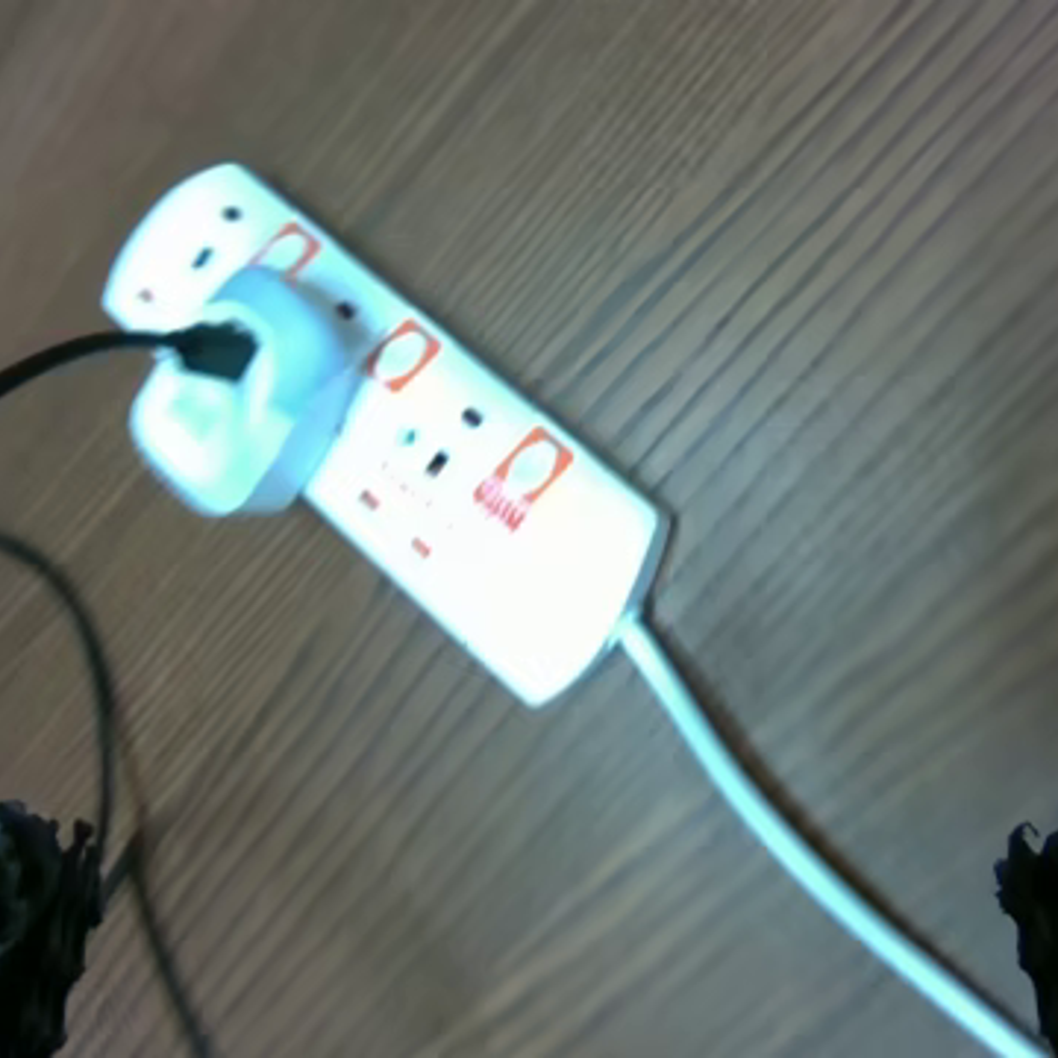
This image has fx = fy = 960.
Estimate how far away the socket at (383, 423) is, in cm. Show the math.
True span ~ 6.7 cm
Endpoints: (311, 502), (457, 344)
Span in pixels = sqrt((457 - 311)**2 + (502 - 344)**2) = 215 px
Depth = focal length * true span / span in pixels = 960 * 6.7 / 215 = 29.9 cm
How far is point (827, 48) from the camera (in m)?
0.28
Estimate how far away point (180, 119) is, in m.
0.34
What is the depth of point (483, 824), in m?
0.31
